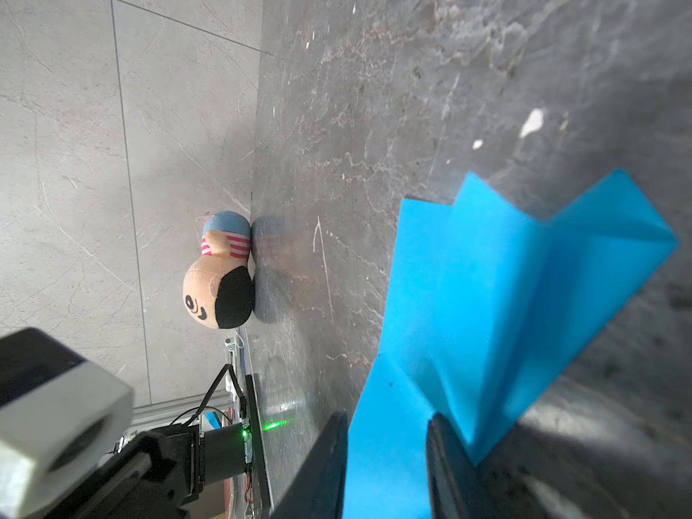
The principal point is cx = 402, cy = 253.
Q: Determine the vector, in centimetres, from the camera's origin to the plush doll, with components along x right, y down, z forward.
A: (-24.5, 1.9, 42.6)
